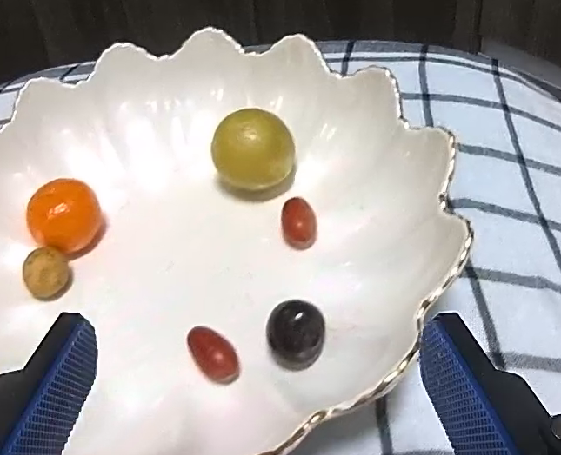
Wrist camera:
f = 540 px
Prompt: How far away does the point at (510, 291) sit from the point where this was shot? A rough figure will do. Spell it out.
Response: twenty-six centimetres

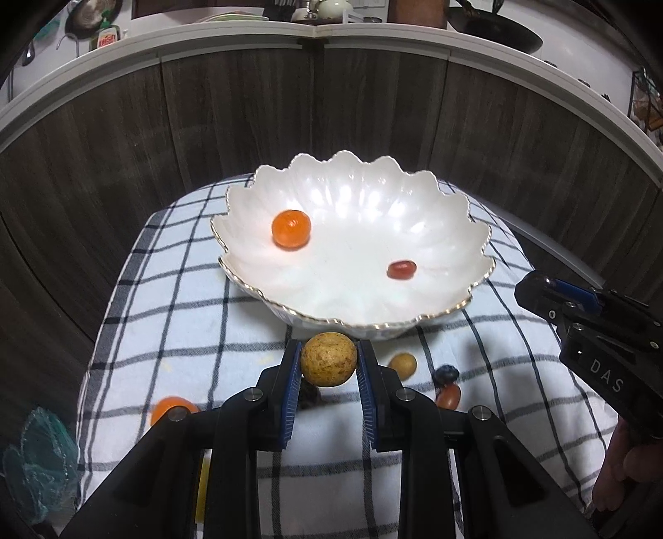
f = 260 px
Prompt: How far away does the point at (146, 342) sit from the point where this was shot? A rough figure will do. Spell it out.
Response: twenty centimetres

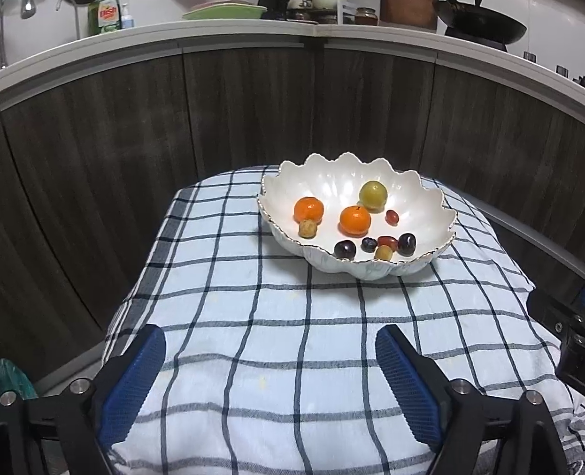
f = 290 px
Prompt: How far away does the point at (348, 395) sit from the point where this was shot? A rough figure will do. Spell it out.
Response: twenty-three centimetres

